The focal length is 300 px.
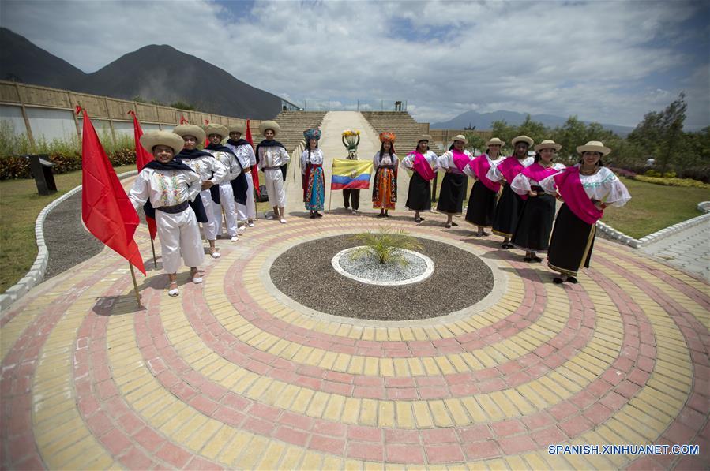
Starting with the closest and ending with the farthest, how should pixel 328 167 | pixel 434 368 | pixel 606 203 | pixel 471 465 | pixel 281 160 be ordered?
pixel 471 465 < pixel 434 368 < pixel 606 203 < pixel 281 160 < pixel 328 167

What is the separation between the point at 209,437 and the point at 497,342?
9.37ft

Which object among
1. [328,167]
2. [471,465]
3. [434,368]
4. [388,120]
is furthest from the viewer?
[388,120]

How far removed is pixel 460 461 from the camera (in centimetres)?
205

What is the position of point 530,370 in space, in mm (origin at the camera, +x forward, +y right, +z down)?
(2895, 1674, 1289)

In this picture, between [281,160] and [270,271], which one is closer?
[270,271]

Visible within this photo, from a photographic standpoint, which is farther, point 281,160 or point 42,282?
point 281,160

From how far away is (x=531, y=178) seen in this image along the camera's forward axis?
5.28 m

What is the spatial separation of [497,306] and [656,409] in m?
1.72

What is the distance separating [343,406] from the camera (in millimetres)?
2463

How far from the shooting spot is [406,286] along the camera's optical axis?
4.49 m

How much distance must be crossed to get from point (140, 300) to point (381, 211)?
5.90m

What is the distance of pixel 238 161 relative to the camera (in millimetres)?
6566

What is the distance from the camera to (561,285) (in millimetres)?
4660

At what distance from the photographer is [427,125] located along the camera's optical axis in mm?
33781

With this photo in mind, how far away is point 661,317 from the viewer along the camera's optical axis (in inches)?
152

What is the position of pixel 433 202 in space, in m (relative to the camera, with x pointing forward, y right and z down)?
(10.47, 2.70, -1.15)

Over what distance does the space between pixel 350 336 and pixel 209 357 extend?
1432 millimetres

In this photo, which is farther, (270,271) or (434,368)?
(270,271)

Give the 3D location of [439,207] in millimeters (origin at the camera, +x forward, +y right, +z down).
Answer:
(7770, 2166, -708)

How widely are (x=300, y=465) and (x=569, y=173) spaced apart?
5009 millimetres

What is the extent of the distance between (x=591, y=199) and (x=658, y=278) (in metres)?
2.07

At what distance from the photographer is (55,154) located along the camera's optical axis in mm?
13727
